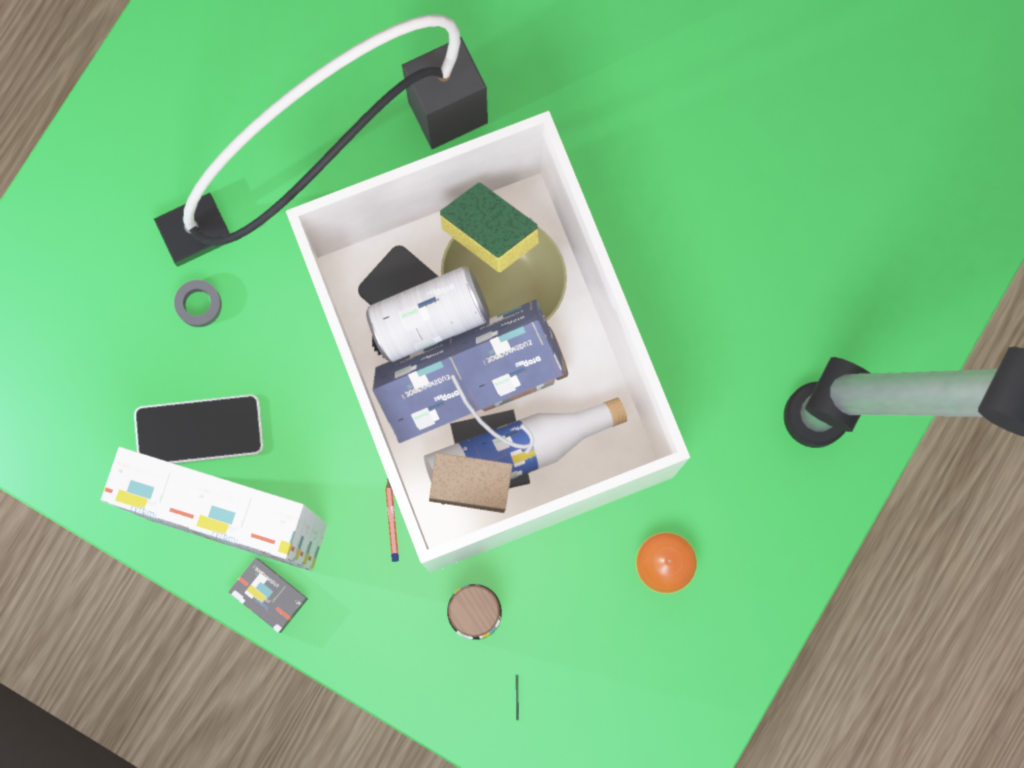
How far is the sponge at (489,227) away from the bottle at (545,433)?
24 cm
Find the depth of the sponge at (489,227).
217 cm
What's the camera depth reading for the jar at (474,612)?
216 cm
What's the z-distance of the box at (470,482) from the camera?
214 cm
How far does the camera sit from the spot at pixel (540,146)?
221 cm
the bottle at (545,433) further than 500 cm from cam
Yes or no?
no
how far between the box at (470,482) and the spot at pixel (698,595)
32 cm
